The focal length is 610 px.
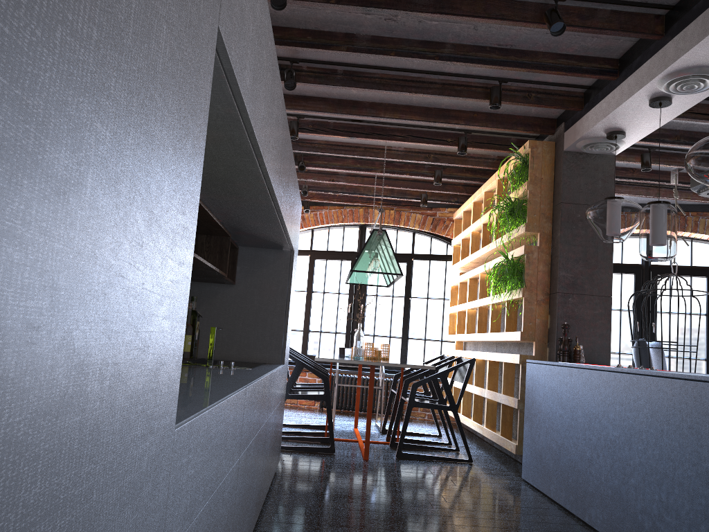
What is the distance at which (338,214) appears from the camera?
26.5 feet

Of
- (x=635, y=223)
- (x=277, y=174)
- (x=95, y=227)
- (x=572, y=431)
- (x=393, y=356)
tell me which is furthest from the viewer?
(x=393, y=356)

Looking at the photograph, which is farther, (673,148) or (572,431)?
(673,148)

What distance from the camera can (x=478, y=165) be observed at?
581cm

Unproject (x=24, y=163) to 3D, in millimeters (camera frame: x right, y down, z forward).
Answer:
(-251, -81, 467)

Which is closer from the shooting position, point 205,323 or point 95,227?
point 95,227

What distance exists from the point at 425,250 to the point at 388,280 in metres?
39.7

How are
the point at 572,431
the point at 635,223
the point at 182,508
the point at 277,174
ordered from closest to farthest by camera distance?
1. the point at 182,508
2. the point at 277,174
3. the point at 572,431
4. the point at 635,223

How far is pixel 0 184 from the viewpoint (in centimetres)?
44

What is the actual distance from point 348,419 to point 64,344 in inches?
261

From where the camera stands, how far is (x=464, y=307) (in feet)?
21.5

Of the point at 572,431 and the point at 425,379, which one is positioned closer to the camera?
the point at 572,431

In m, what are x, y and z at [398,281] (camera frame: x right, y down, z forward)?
(3.25, 0.86, 45.34)

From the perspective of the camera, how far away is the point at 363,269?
5214 millimetres

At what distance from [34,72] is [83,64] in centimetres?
9

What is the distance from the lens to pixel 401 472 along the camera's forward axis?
426 cm

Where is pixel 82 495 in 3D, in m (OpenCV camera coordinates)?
(-0.28, 0.23, 0.64)

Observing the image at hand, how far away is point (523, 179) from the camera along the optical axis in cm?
489

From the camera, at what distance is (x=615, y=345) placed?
41.8 m

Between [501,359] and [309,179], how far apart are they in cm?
299

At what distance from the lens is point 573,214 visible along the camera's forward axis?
4553 mm

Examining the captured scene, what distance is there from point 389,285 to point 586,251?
85.2 inches

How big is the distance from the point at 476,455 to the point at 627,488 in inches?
95.8
